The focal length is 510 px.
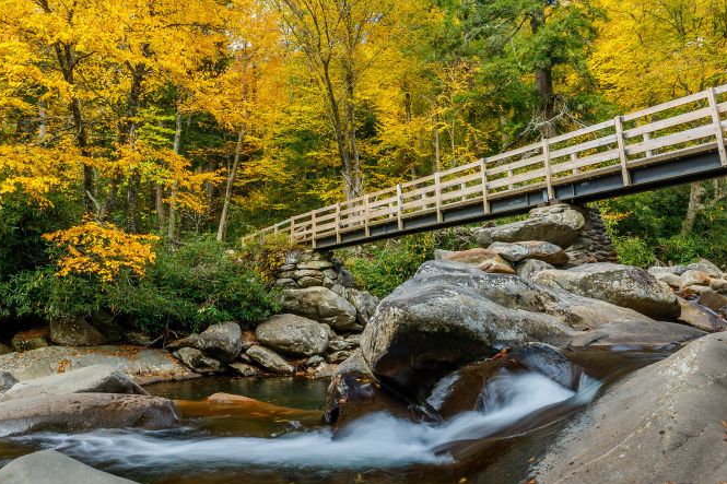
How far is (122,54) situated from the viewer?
8733 mm

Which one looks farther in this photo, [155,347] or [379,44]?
[379,44]

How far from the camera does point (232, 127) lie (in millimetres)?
15289

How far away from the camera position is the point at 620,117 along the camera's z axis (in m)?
11.2

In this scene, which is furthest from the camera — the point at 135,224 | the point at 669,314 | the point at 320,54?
the point at 320,54

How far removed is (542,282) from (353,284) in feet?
27.9

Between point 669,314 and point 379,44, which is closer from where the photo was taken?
point 669,314

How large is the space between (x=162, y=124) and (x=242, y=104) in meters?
5.50

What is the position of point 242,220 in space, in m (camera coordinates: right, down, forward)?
(-5.95, -1.12, 24.47)

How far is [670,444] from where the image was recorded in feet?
9.95

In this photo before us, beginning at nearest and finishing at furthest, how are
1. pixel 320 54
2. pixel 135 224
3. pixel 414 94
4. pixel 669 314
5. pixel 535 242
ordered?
pixel 669 314
pixel 135 224
pixel 535 242
pixel 320 54
pixel 414 94

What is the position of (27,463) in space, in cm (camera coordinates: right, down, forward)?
(-172, 112, 262)

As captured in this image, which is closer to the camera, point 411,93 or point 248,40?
point 248,40

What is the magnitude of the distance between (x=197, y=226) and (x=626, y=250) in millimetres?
15609

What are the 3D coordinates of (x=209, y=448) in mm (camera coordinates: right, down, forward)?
(-1596, 2089, 5364)

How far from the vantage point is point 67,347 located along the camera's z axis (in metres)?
9.90

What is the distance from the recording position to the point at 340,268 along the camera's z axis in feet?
58.7

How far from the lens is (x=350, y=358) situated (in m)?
7.57

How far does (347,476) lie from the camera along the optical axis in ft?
14.5

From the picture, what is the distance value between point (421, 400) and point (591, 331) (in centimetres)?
252

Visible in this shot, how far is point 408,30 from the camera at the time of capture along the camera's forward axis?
1856 centimetres

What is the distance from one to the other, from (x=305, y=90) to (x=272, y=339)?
37.0 ft

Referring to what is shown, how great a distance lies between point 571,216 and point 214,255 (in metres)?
9.81
